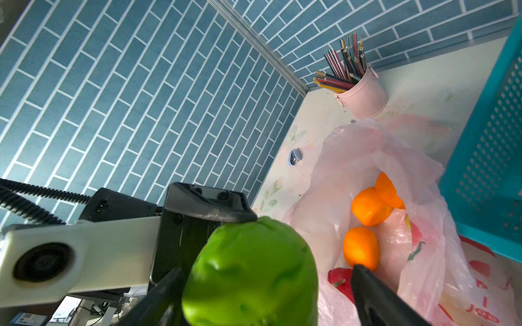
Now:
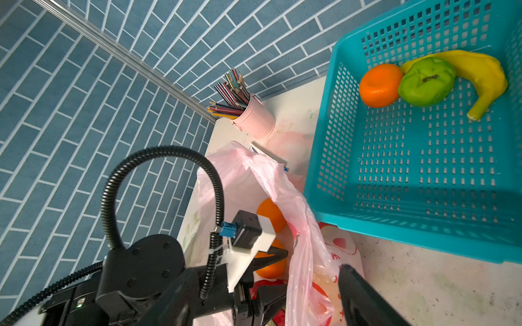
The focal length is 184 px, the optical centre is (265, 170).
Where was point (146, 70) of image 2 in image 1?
[252, 36]
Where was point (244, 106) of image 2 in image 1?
[358, 79]
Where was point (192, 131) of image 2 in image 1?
[282, 102]
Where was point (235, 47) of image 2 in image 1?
[358, 6]
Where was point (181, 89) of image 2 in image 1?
[279, 57]
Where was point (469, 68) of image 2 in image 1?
out of view
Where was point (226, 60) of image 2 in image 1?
[341, 22]
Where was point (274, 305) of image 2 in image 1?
hidden
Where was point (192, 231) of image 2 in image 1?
[270, 198]
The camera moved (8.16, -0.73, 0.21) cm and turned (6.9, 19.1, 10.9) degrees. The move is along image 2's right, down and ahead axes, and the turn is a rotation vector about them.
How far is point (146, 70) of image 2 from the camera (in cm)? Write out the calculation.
Same point in image 1: (252, 36)
Lens distortion: small, but non-square pixels can throw off triangulation
Depth by eye ≈ 71.3 cm
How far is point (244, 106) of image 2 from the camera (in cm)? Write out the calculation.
Same point in image 1: (358, 79)
Lens distortion: small
Without the rotation = (358, 79) rotated by (-6.9, -19.1, -10.9) degrees = (274, 103)
Shift in x = 274 − 244 = 30 px
Pixels from centre = 274 − 265 = 9 px
Depth = (focal length × move right − pixels from centre × move ahead) ÷ shift = (184 × 8.16 − 9 × 0.21) ÷ 30 = (1501.44 − 1.89) ÷ 30 = 1499.55 ÷ 30 = 50.0 cm
